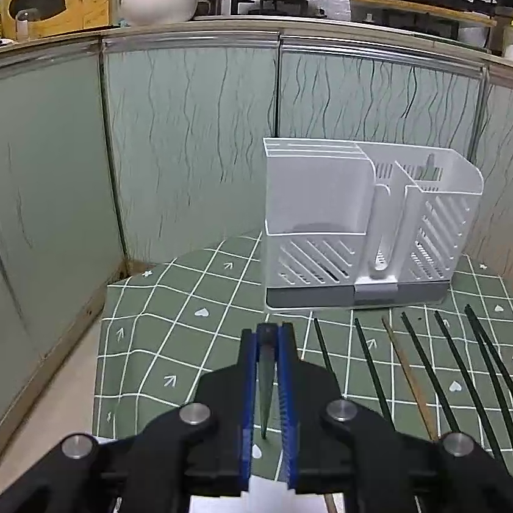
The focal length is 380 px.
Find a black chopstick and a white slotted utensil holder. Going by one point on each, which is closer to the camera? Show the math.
Black chopstick: at (484, 418), depth: about 30.4 cm
White slotted utensil holder: at (365, 222), depth: about 37.7 cm
Comparison: 30.4 < 37.7
Answer: black chopstick
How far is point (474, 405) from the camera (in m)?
0.319
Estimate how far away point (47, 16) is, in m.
0.865
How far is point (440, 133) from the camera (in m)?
0.730
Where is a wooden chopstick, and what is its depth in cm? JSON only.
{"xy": [416, 393], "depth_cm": 33.5}
